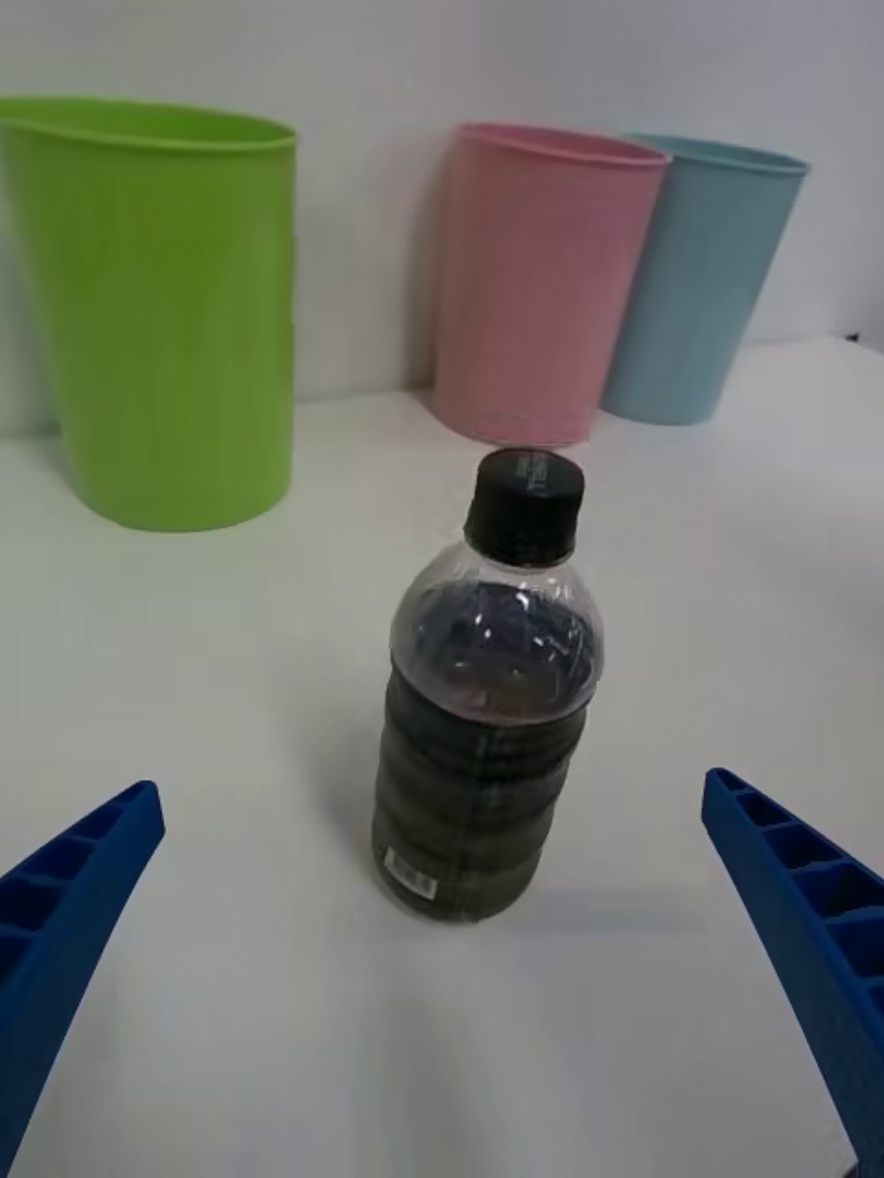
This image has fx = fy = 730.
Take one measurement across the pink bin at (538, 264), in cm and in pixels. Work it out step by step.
Actual size ≈ 14.8 cm
Opposite edges: (442, 277), (627, 297)
Apparent size = √((627 - 442)² + (297 - 277)²) = 186 px
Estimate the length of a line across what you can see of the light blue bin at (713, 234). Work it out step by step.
Actual size ≈ 25.7 cm
Opposite edges: (689, 421), (721, 143)
Apparent size = √((721 - 689)² + (421 - 143)²) = 280 px
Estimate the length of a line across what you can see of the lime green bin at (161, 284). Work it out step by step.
Actual size ≈ 26.1 cm
Opposite edges: (148, 103), (148, 529)
Apparent size = 529 - 103 = 426 px
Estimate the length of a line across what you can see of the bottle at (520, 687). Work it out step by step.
Actual size ≈ 6.3 cm
Opposite edges: (391, 675), (592, 694)
Apparent size = √((592 - 391)² + (694 - 675)²) = 202 px
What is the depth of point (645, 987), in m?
0.27
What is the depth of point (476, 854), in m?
0.25
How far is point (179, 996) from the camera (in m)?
0.25
